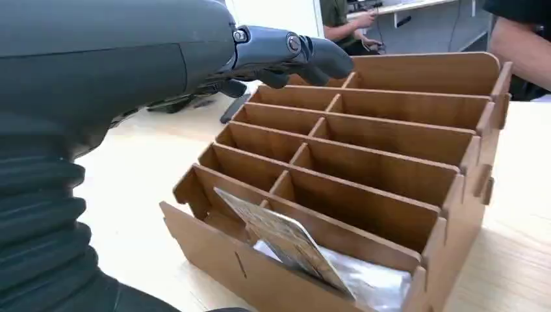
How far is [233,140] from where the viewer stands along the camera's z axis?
284 millimetres

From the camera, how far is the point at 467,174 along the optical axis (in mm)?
146

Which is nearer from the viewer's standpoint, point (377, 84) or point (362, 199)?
point (362, 199)

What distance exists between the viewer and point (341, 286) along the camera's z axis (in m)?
0.127

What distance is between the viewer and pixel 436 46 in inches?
105.03

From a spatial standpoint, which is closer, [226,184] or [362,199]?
[362,199]

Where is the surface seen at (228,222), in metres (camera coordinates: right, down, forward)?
(-0.045, 0.063, 0.274)

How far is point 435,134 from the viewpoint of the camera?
169 mm

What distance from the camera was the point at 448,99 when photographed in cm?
17.8

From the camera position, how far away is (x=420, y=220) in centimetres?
14.9

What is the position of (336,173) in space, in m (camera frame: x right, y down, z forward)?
(0.045, 0.011, 0.206)

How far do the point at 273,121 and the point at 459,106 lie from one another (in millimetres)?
146

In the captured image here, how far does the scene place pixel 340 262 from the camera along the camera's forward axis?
154mm

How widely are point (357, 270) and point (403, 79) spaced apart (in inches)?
5.92

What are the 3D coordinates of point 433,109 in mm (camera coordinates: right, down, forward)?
(106, -32, 186)

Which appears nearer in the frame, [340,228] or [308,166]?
[340,228]

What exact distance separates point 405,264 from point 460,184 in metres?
0.049

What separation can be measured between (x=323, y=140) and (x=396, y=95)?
0.198 feet

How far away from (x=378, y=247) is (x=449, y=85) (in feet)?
0.439

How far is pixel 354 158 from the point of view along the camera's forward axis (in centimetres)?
18.8

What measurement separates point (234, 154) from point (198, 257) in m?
0.095
